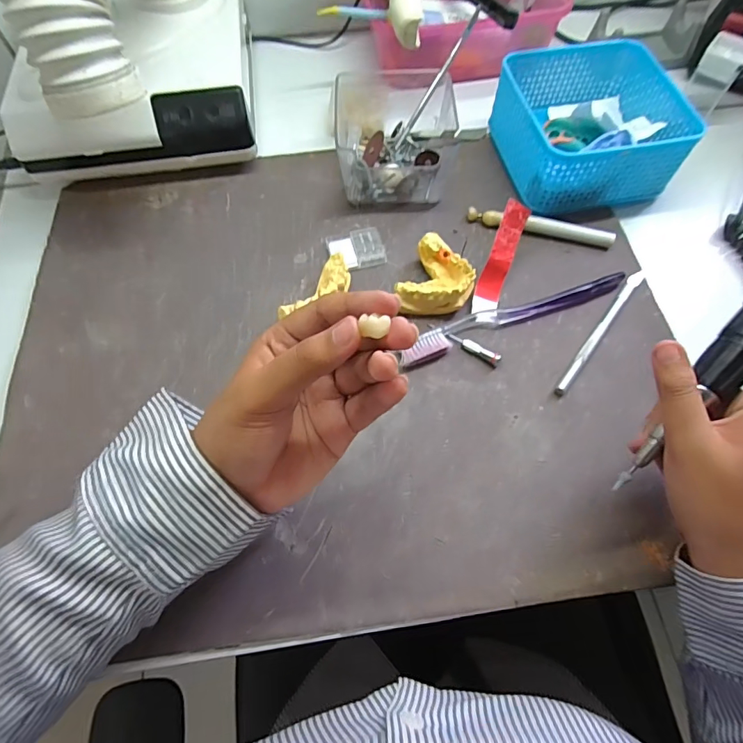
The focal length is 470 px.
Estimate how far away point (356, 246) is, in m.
0.380
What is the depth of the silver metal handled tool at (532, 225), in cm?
38.8
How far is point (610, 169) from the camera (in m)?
0.372
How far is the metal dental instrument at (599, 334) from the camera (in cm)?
34.9
